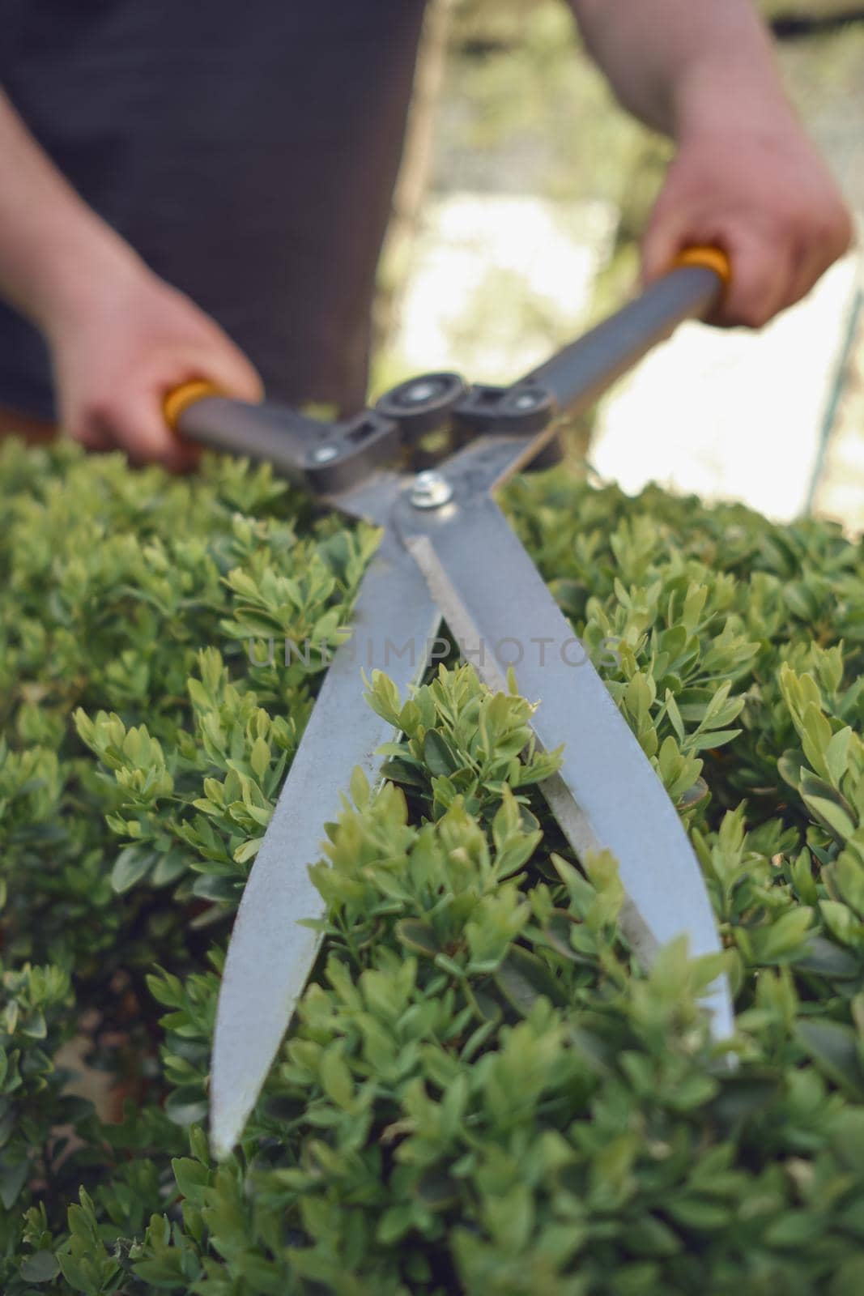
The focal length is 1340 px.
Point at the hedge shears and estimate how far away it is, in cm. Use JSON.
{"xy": [483, 617], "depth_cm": 47.9}
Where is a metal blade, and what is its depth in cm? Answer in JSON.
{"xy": [298, 839], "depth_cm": 42.5}
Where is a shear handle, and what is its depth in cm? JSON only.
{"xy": [634, 330], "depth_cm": 63.0}
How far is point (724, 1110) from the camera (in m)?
0.357
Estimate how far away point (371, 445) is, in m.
0.567
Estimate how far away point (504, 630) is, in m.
0.473
